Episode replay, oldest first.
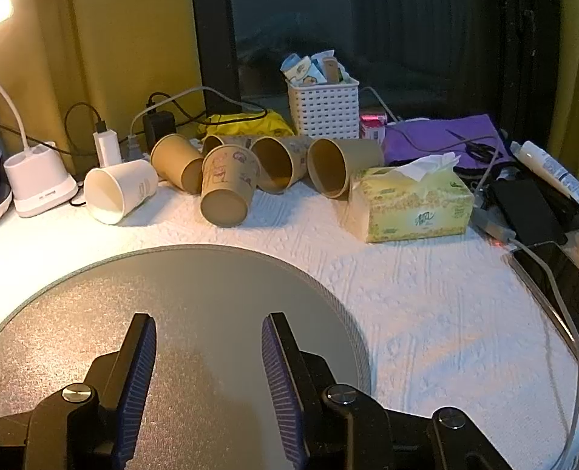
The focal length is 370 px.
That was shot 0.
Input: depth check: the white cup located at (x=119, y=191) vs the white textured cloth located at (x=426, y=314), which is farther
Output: the white cup
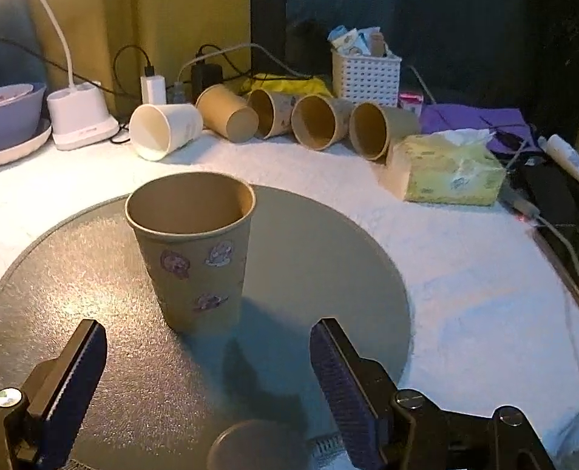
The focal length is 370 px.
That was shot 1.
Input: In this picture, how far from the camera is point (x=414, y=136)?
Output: 0.417 metres
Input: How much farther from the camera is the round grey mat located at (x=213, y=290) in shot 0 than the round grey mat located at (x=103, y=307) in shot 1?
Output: 0.086 metres
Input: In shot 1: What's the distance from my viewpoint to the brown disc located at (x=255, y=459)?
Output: 0.154 metres
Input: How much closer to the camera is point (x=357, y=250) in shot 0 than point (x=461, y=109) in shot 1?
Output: 0.193 metres
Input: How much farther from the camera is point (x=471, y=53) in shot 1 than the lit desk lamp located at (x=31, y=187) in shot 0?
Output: 0.357 metres
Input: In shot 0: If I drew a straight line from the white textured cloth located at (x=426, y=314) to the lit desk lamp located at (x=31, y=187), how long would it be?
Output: 0.542 metres
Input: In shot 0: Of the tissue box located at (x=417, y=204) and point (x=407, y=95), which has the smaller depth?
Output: the tissue box located at (x=417, y=204)
